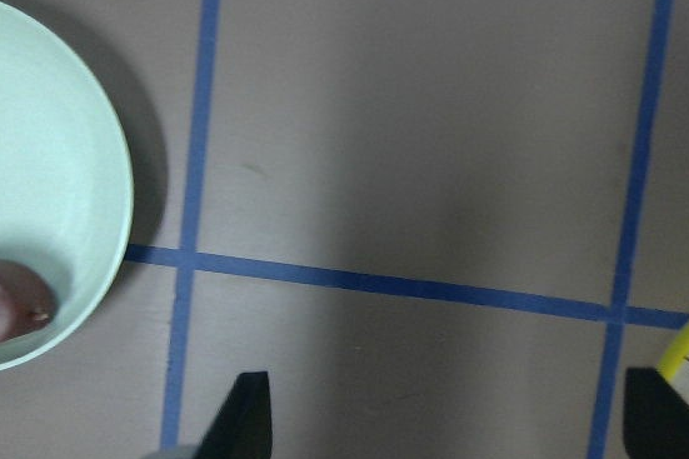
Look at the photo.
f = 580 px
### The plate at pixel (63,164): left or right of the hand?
Left

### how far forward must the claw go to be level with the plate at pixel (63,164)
163 millimeters

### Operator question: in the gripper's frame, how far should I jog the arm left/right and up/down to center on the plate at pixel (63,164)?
Left 197 millimeters, then up 47 millimeters

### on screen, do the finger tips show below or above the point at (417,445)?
Above

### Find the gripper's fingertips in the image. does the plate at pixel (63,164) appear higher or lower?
Higher

